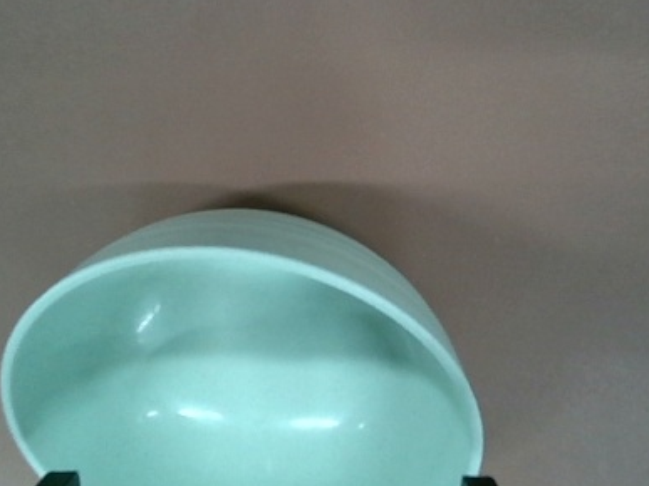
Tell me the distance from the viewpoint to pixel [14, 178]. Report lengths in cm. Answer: 20.5 cm
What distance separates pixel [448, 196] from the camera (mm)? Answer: 195 mm
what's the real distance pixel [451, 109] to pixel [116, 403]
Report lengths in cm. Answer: 14.6 cm
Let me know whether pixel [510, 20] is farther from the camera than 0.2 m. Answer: No
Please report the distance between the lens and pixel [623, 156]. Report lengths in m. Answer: 0.183 m
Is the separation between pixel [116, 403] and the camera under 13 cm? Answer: No
